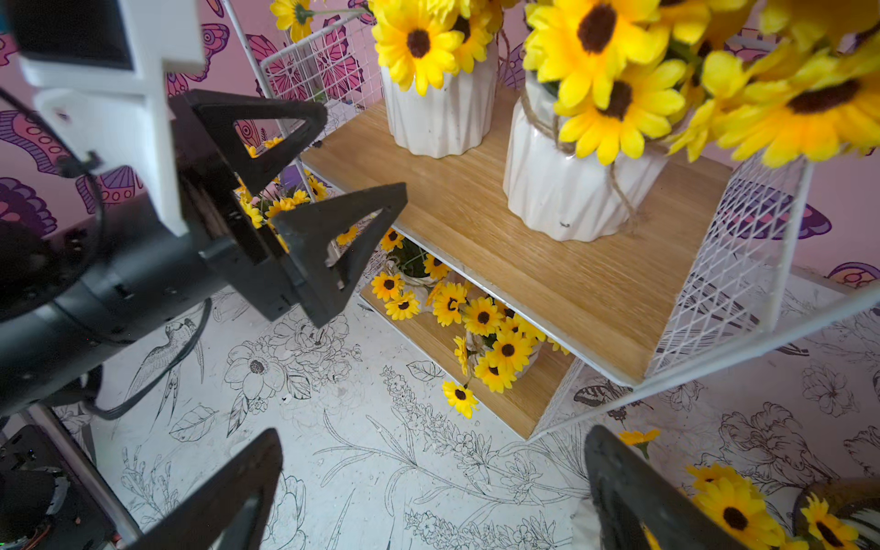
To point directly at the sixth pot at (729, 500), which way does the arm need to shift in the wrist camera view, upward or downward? Down.
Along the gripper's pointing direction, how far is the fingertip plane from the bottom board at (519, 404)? 20.9 centimetres.
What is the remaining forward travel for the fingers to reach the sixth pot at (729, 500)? 6.1 centimetres.
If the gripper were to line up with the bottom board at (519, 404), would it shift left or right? Right.
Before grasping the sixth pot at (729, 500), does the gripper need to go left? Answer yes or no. No.
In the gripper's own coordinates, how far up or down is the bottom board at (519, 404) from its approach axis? Down: 21.9 centimetres.
